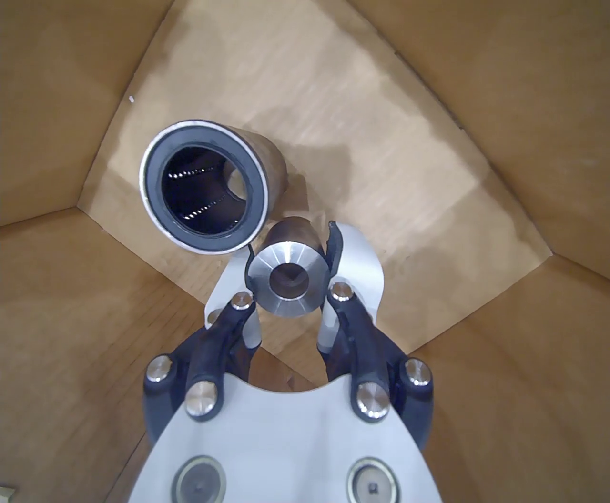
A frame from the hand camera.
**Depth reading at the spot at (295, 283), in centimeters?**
About 10.1 centimetres

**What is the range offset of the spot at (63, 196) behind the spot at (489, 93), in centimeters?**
About 6.3 centimetres

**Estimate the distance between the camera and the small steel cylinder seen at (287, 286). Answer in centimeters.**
About 10.0 centimetres

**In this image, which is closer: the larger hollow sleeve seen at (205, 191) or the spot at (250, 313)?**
The spot at (250, 313)

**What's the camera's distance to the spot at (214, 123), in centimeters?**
About 7.3 centimetres

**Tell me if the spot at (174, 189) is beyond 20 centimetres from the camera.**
Nope

